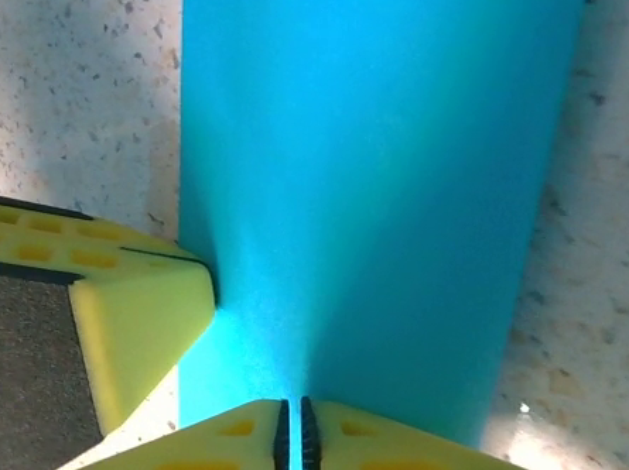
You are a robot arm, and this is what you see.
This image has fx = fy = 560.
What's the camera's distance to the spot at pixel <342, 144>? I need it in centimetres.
9.6

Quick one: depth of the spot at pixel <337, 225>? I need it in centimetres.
10.1

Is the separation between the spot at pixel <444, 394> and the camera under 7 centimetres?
no

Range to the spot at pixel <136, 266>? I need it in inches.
4.6

